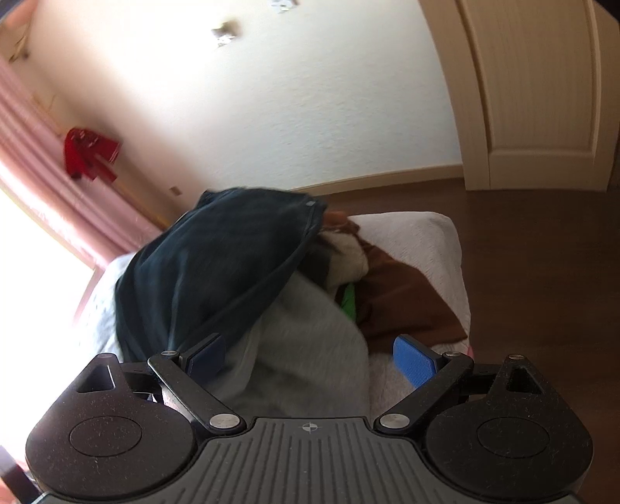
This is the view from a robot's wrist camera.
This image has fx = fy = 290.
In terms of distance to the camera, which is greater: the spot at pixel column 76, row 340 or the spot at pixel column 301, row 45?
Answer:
spot at pixel column 76, row 340
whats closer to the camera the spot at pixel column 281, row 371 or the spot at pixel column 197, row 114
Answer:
spot at pixel column 281, row 371
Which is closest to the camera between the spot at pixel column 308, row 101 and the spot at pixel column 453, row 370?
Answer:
spot at pixel column 453, row 370
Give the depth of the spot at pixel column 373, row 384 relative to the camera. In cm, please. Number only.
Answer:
36.2
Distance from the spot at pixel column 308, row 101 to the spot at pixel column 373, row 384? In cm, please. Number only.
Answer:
115.6
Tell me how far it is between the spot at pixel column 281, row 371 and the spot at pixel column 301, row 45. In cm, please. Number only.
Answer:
114.7
